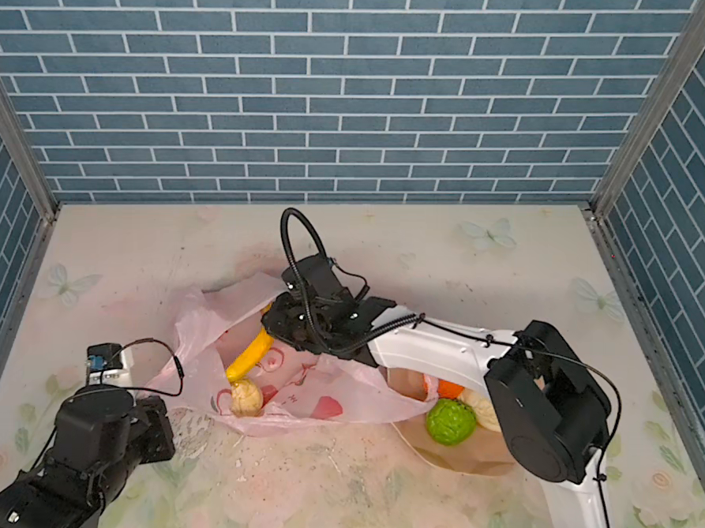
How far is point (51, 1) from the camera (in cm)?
92.9
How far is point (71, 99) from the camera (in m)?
1.073
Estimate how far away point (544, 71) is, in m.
1.031
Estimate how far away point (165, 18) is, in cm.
95.3
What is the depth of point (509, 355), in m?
0.565
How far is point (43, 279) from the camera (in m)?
1.115
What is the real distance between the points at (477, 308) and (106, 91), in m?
0.786
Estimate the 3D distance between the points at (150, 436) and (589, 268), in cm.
91.2
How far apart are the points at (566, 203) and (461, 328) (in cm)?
77.5
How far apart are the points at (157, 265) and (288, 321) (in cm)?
39.9
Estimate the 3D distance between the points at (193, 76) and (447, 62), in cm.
44.7
